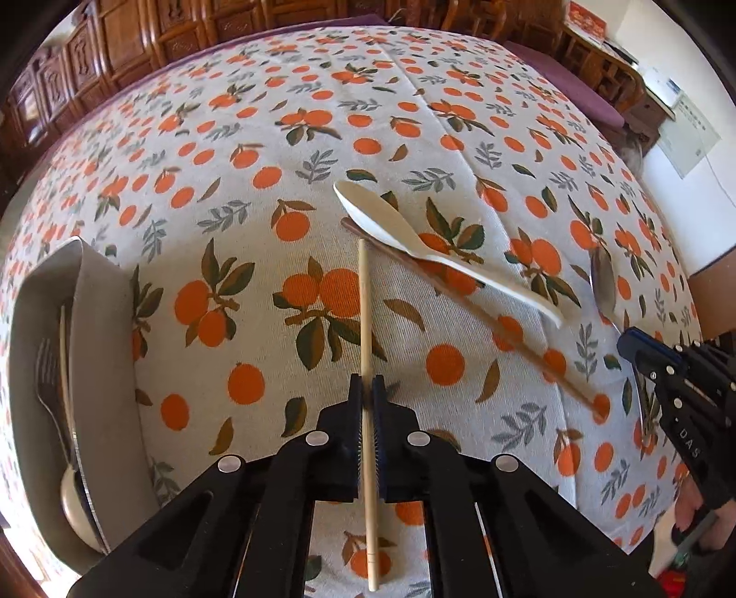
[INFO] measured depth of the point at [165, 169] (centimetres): 18
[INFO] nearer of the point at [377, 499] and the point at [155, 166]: point at [377, 499]
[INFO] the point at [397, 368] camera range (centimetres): 14
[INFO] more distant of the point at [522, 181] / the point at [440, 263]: point at [522, 181]
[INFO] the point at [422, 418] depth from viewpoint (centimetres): 13
